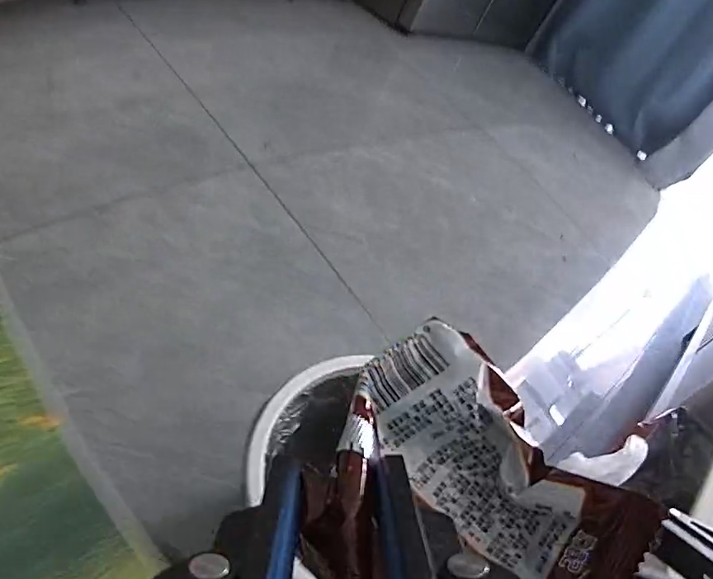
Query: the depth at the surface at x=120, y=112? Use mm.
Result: 992 millimetres
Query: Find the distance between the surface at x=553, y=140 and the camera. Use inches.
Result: 65.7 inches
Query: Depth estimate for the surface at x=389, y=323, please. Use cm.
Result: 88.1 centimetres
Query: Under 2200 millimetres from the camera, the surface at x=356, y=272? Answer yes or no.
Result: yes
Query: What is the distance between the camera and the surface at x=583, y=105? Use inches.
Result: 82.9 inches
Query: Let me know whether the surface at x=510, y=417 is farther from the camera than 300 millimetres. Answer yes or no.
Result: no
